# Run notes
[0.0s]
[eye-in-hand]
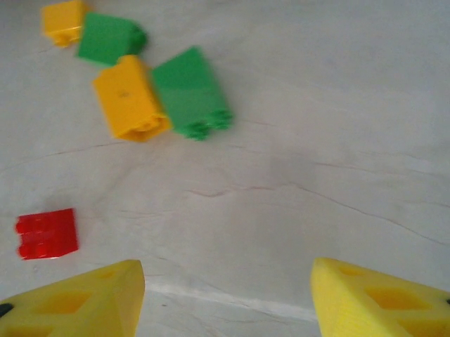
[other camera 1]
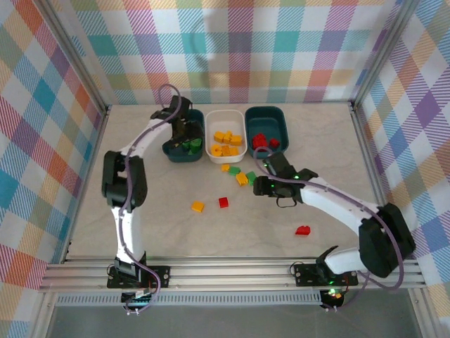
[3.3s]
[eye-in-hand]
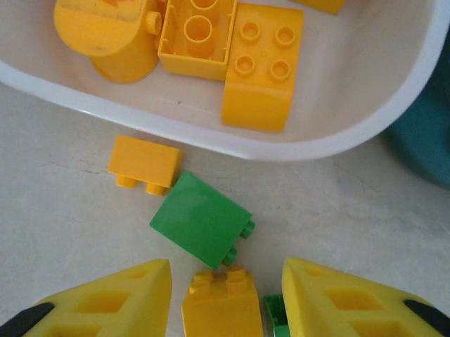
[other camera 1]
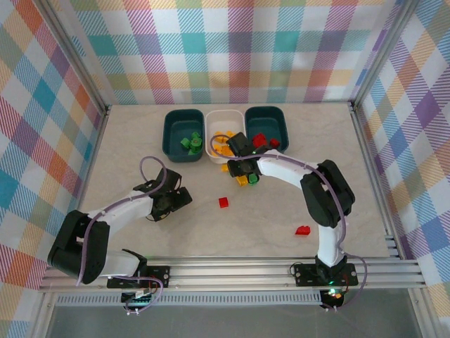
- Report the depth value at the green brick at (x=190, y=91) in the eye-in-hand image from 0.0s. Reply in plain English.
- I'd say 5.8 inches.
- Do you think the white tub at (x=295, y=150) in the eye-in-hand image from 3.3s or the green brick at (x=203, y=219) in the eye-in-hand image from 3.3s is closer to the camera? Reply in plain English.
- The nearer one is the white tub.
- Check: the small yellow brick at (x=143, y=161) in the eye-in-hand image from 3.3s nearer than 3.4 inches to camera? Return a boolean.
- false
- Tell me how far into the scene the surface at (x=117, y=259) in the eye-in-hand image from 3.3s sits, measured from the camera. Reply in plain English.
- Estimated at 5.7 inches.
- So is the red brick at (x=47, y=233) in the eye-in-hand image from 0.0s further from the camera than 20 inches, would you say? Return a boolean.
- false
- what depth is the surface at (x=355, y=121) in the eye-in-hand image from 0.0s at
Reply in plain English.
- Its depth is about 6.2 inches.
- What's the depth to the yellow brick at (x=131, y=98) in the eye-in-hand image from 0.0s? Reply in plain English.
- Depth: 6.2 inches.
